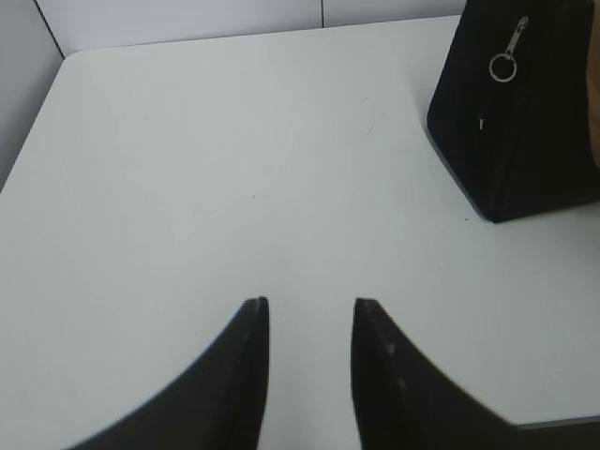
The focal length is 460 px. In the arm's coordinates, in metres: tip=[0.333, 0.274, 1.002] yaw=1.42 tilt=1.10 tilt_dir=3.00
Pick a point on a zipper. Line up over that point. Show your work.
Zipper: at (507, 53)
Spot straight below the gripper: below the image
Offset right in the image ≈ 0.148 m
Offset up in the image ≈ 0.265 m
Image right, in the arm's axes = (cos(yaw), sin(yaw)) = (cos(1.42), sin(1.42)) = (0.150, 0.989)
Image up, in the arm's axes = (-sin(yaw), cos(yaw)) = (-0.989, 0.150)
Move = offset right × image right + offset up × image up = 0.148 × (0.150, 0.989) + 0.265 × (-0.989, 0.150) = (-0.240, 0.186) m
Target = tip + move = (0.333, 0.274) + (-0.240, 0.186) = (0.093, 0.460) m
Length of the move = √((-0.240)² + 0.186²) = 0.304 m
Lined up before moving (within 0.02 m)? 0.304 ≥ 0.02, so no
